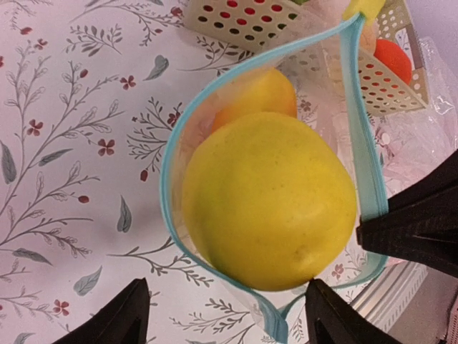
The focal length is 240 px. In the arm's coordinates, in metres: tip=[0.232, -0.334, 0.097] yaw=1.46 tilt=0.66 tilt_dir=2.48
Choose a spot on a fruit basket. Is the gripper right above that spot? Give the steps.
Fruit basket: at (255, 25)
Where the gripper would land: (181, 248)
Gap right in the picture ≈ 0.045 m
Gap up in the picture ≈ 0.177 m
Picture right, in the arm's axes = (cos(yaw), sin(yaw)) = (cos(1.46), sin(1.46)) = (0.111, 0.994)
Picture up, in the arm's axes = (-sin(yaw), cos(yaw)) = (-0.994, 0.111)
Move = gap right * picture right + gap up * picture up = 0.045 * (0.111, 0.994) + 0.177 * (-0.994, 0.111) = (-0.171, 0.064) m
Target = tip + move = (0.232, -0.334) + (-0.171, 0.064) = (0.061, -0.270) m
Distance to move = sqrt((-0.171)^2 + 0.064^2) = 0.183 m
Lined up (within 0.02 m)? 0.183 >= 0.02, so no
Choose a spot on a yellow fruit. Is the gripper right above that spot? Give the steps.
Yellow fruit: at (269, 203)
Where the gripper would land: (181, 248)
Gap right in the picture ≈ 0.008 m
Gap up in the picture ≈ 0.039 m
Picture right, in the arm's axes = (cos(yaw), sin(yaw)) = (cos(1.46), sin(1.46)) = (0.111, 0.994)
Picture up, in the arm's axes = (-sin(yaw), cos(yaw)) = (-0.994, 0.111)
Move = gap right * picture right + gap up * picture up = 0.008 * (0.111, 0.994) + 0.039 * (-0.994, 0.111) = (-0.038, 0.012) m
Target = tip + move = (0.232, -0.334) + (-0.038, 0.012) = (0.194, -0.322) m
Distance to move = sqrt((-0.038)^2 + 0.012^2) = 0.040 m
Lined up (within 0.02 m)? 0.040 >= 0.02, so no
